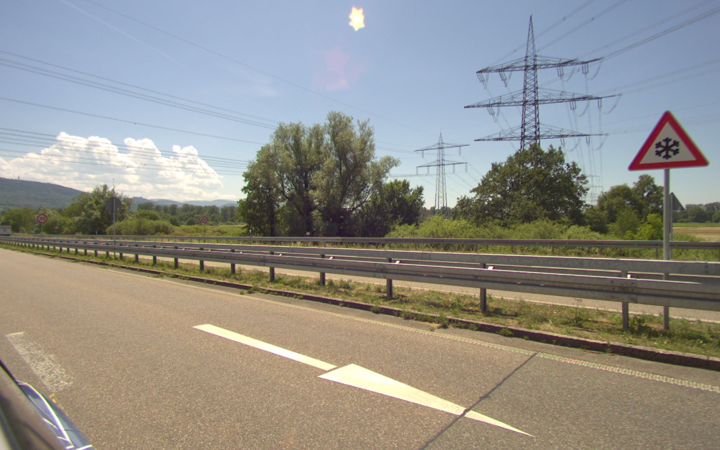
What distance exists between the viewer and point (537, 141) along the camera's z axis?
42738mm

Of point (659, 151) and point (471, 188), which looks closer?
point (659, 151)

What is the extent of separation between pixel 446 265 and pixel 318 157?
1509 inches

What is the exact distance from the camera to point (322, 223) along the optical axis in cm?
4129

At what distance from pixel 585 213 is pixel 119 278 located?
46.9 m

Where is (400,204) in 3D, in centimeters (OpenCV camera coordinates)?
(578, -288, 5436)

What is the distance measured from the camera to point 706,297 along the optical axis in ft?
14.7

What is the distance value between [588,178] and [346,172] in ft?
89.4

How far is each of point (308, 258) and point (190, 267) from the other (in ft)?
17.3

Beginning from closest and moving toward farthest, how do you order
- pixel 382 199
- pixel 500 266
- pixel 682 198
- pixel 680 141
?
pixel 680 141
pixel 500 266
pixel 682 198
pixel 382 199

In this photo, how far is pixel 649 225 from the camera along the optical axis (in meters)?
31.4

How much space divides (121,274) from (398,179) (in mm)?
47419

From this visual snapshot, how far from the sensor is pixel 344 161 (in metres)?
41.7

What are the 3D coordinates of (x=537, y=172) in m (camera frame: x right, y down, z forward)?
(19.18, -5.52, 41.70)

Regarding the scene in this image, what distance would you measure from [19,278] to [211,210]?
107 feet

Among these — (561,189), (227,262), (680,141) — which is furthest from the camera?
(561,189)

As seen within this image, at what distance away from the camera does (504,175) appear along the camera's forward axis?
44308mm

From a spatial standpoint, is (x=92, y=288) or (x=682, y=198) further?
(x=682, y=198)

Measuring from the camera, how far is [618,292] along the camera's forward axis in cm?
495

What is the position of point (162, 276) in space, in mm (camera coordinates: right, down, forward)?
(-5706, 1454, 11060)

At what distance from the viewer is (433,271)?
683cm

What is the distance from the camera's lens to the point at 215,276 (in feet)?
34.1

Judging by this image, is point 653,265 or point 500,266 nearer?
point 500,266
